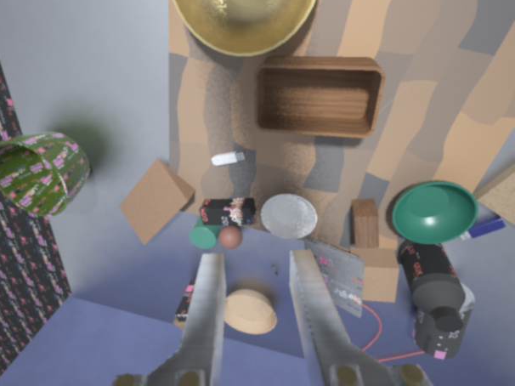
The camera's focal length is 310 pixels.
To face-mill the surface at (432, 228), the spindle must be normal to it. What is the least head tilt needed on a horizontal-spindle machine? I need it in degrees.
39

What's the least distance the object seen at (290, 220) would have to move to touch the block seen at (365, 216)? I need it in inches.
2.0

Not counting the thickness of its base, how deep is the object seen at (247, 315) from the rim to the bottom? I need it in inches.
0.8

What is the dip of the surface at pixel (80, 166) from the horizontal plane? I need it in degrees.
75

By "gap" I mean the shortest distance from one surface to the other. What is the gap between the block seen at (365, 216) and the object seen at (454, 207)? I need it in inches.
0.7

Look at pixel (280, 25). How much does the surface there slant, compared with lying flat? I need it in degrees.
49

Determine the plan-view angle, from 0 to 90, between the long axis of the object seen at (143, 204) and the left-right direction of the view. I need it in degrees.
48

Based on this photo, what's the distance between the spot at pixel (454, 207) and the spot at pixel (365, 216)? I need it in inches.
4.8

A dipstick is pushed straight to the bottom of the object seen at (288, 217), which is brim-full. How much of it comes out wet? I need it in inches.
0.7

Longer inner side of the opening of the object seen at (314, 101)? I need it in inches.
5.0

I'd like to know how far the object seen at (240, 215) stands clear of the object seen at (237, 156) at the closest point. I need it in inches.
2.5

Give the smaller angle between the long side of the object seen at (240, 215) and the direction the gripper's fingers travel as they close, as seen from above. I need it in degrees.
8

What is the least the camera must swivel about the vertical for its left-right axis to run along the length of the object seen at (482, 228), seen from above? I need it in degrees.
38

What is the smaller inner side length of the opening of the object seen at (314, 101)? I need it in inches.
2.7

